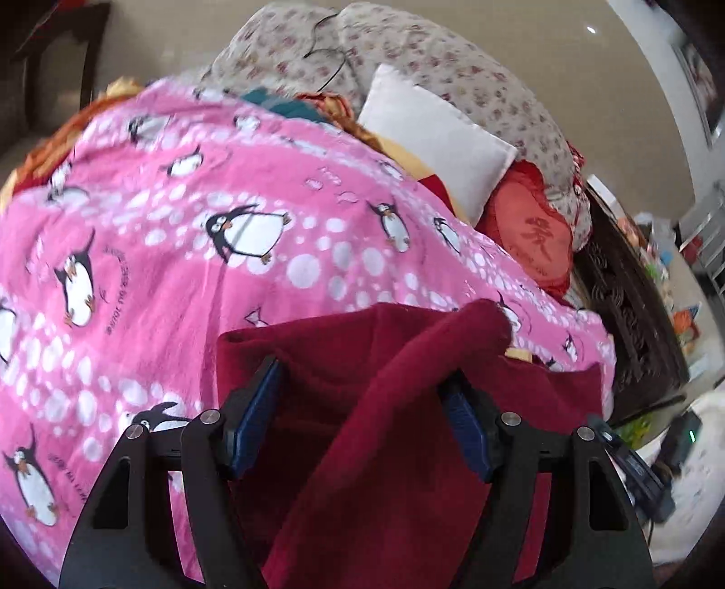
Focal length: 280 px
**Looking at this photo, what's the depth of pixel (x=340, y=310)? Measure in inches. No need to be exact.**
6 inches.

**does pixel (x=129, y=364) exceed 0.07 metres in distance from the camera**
Yes.

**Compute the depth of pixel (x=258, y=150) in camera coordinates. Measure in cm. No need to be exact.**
20 centimetres.

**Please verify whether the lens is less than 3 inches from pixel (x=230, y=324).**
No.

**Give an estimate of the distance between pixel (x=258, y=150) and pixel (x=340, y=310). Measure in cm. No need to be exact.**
15 centimetres.

